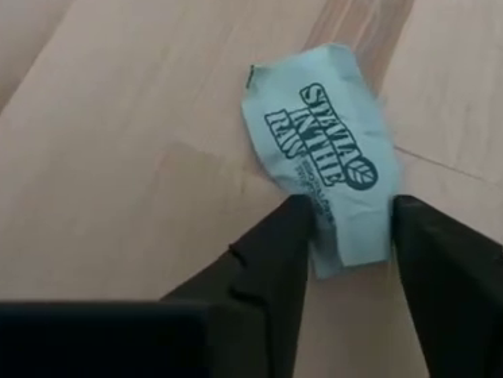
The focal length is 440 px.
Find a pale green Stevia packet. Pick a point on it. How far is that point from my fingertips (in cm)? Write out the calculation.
Where the fingertips would meet: at (348, 211), depth ≈ 10.9 cm
Pale green Stevia packet: at (325, 142), depth ≈ 10.8 cm
Ahead = object depth - fingertip depth = 10.8 - 10.9 = -0.1 cm
Right of the fingertips ≈ -0.6 cm
Down from the fingertips ≈ -1.7 cm
Straight-line distance = sqrt(ahead^2 + right^2 + down^2) = sqrt((-0.1)^2 + (-0.6)^2 + (-1.7)^2) = 1.8 cm
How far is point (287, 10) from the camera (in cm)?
12.8
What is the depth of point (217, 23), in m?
0.126
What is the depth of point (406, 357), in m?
0.102
